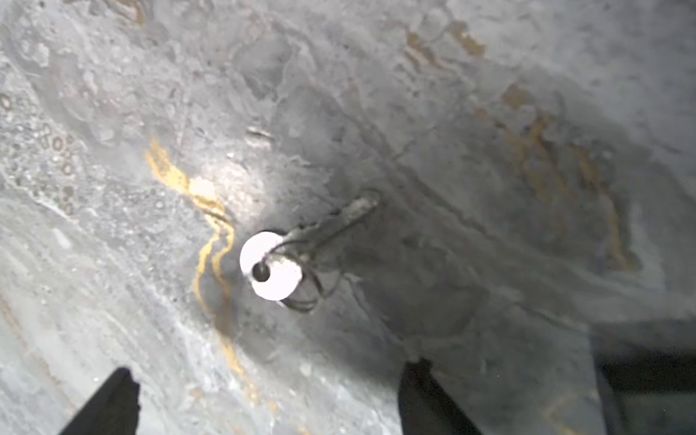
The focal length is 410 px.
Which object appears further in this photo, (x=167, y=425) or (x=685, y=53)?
(x=167, y=425)

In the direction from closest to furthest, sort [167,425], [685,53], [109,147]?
[685,53] < [109,147] < [167,425]

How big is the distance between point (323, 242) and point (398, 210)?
0.064ft

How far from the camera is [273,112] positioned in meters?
0.091

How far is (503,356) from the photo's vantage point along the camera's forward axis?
104 millimetres

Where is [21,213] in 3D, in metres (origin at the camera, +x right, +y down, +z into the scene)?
(-0.103, 0.000, 0.112)

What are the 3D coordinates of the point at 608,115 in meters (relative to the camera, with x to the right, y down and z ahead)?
(0.047, -0.019, 0.084)

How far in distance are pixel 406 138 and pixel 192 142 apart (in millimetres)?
52

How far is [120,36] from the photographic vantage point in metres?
0.089

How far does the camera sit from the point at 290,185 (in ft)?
0.317

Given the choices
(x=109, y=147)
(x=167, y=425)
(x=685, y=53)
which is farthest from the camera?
(x=167, y=425)

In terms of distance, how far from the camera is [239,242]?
0.104 m

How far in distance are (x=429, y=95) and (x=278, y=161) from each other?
0.119ft

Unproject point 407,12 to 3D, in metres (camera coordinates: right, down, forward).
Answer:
(0.012, -0.039, 0.081)

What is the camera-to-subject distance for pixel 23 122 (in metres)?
0.101

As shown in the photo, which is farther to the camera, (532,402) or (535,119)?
(532,402)

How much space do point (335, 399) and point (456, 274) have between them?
0.153ft

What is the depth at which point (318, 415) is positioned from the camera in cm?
11.8

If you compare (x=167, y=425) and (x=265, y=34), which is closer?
(x=265, y=34)

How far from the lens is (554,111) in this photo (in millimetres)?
85

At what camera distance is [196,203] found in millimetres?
102

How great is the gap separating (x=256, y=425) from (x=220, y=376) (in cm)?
1.7
